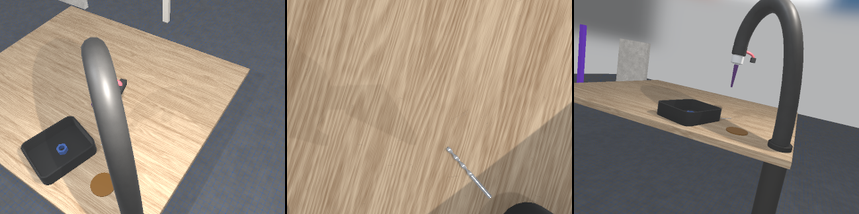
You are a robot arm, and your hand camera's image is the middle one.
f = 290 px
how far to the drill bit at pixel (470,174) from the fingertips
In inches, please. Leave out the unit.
6.3

